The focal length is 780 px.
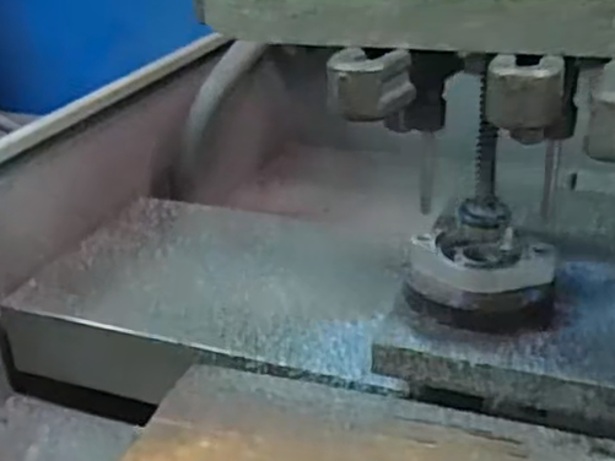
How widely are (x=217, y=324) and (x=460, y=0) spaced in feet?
1.275

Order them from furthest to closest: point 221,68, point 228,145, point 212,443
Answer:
point 228,145 > point 221,68 > point 212,443

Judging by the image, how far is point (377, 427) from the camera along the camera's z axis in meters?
0.518

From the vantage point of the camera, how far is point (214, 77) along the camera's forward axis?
972 millimetres

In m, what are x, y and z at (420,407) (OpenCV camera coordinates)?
(0.077, 0.121, 0.541)

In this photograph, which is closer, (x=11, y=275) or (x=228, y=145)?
(x=11, y=275)

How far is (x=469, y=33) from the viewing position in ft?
1.195

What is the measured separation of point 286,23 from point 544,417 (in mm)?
316

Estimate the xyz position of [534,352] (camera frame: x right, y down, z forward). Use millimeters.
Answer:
(149, 81, 526)

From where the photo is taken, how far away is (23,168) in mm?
770

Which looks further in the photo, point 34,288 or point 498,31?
point 34,288

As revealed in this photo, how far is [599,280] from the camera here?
606 millimetres

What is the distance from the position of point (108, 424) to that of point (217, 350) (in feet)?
0.605

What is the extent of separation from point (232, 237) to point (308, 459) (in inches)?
14.30

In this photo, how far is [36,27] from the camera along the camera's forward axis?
1.762 metres

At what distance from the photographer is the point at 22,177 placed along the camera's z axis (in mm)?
769

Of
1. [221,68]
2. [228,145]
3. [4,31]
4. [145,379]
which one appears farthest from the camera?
[4,31]

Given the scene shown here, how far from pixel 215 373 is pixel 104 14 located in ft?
4.500

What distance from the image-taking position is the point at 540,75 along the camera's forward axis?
1.112ft

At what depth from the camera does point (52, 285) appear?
746 mm

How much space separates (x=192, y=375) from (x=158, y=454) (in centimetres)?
8.5

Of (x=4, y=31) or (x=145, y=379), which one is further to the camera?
(x=4, y=31)

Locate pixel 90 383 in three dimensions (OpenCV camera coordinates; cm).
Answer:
(-19.0, 13.3, 67.4)
